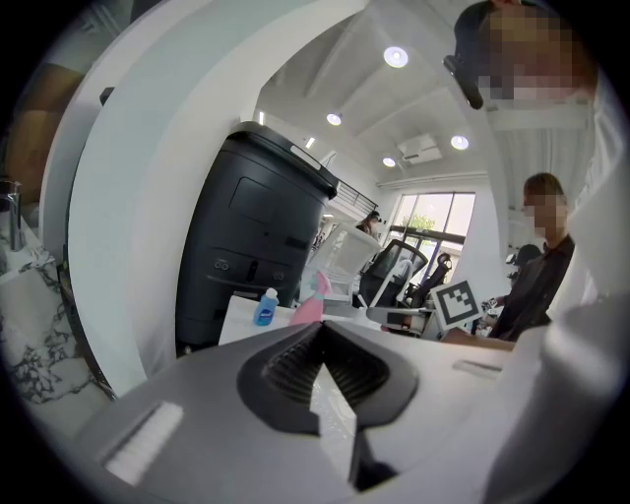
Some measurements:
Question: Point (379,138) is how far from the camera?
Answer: It's 441.5 centimetres away.

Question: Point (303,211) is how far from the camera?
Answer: It's 59.5 centimetres away.

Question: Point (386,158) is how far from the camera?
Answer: It's 490.8 centimetres away.

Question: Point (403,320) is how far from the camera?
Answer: It's 20.9 centimetres away.

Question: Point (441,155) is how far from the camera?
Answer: It's 350.7 centimetres away.

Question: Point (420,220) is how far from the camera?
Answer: It's 506.8 centimetres away.

